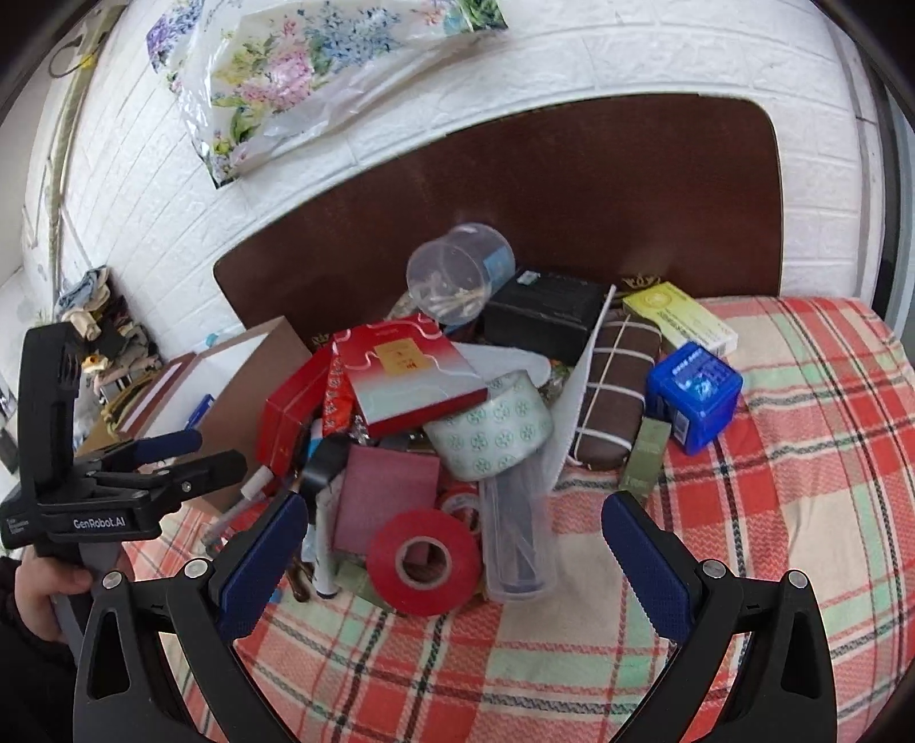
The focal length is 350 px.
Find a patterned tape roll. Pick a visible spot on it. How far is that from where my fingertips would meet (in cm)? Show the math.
Where the fingertips would meet: at (458, 487), depth ≈ 12.9 cm
Patterned tape roll: at (490, 437), depth ≈ 22.5 cm
Forward = object depth - fingertip depth = 22.5 - 12.9 = 9.6 cm
Right of the fingertips ≈ 2.2 cm
Down from the fingertips ≈ -0.6 cm
Distance = √(forward² + right² + down²) = √(9.6² + 2.2² + (-0.6)²) = 9.9 cm
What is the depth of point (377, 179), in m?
0.346
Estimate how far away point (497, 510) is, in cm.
21.5
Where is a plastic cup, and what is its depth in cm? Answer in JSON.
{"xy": [456, 272], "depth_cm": 33.0}
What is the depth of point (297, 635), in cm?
21.8
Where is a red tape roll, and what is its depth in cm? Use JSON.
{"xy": [411, 596], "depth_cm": 19.4}
